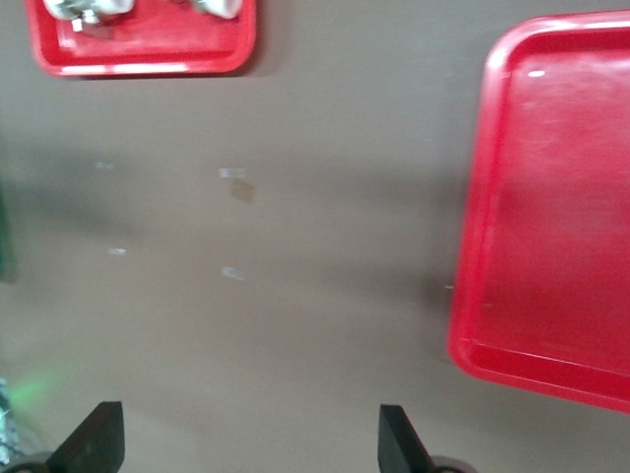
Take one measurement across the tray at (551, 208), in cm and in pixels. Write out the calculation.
Actual size: about 33.5 cm
Opposite edges: (543, 17), (543, 393)
Apparent size = 393 - 17 = 376 px
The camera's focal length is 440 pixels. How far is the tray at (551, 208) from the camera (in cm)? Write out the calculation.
Depth = focal length * actual size / apparent size = 440 * 33.5 / 376 = 39.2 cm
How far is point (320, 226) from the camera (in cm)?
50.4
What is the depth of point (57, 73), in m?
0.569
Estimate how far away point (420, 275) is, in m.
0.470
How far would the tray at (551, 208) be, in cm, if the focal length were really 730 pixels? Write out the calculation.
Depth = focal length * actual size / apparent size = 730 * 33.5 / 376 = 65.0 cm
